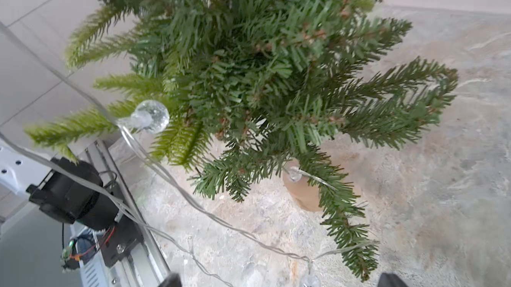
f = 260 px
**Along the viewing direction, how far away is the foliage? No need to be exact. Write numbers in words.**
Seventeen centimetres

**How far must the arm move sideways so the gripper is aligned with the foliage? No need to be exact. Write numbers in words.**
Two centimetres to the left

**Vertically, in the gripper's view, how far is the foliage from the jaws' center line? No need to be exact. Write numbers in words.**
Six centimetres up

